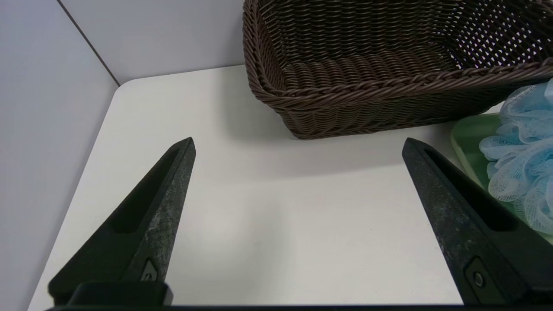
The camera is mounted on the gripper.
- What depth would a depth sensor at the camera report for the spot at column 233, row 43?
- about 40.0 cm
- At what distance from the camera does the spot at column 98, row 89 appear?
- about 39.2 cm
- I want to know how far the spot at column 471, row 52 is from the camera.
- about 33.9 cm
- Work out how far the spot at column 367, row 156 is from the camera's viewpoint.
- about 30.5 cm
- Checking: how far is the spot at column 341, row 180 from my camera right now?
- about 29.3 cm
